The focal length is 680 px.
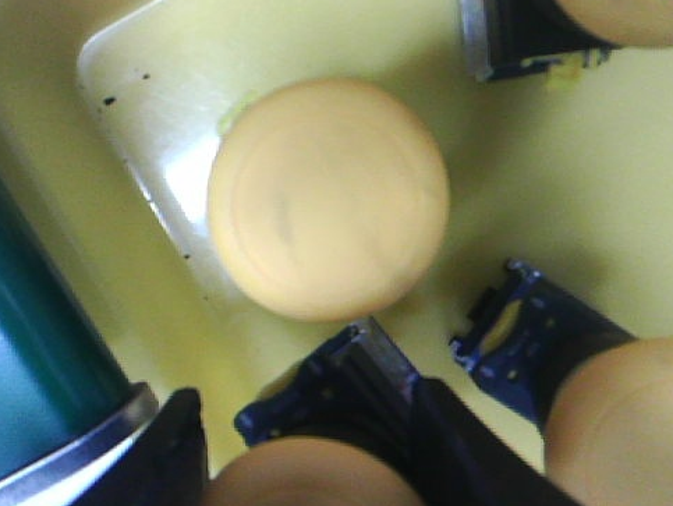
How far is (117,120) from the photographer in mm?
175

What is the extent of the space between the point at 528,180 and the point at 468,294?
0.034 meters

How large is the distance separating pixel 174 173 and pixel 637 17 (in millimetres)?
115

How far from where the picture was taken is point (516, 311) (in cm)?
15.0

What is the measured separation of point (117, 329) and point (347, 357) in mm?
62

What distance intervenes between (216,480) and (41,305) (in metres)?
0.048

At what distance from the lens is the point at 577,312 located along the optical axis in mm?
148

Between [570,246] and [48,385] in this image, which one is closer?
[48,385]

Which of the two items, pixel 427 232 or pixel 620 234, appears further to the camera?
pixel 620 234

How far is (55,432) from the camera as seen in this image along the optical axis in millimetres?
116

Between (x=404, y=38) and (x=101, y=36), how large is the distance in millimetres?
77

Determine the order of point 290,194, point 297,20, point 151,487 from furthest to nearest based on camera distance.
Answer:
point 297,20 → point 290,194 → point 151,487

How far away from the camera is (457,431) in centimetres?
9.5

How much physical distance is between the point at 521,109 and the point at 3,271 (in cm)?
12.9

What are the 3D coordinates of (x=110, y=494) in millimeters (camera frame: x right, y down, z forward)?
(-26, 28, 80)

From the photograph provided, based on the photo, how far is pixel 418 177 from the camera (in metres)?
0.105

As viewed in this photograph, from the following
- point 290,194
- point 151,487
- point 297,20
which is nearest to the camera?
point 151,487

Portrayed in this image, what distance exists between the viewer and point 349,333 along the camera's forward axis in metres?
0.122

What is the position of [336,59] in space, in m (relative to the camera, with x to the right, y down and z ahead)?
(0.000, -0.050, 0.176)

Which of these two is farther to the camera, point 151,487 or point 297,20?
point 297,20

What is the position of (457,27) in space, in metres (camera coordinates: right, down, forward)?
(0.031, -0.057, 0.176)

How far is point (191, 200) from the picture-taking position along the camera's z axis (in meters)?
0.179

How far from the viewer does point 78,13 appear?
0.161 m
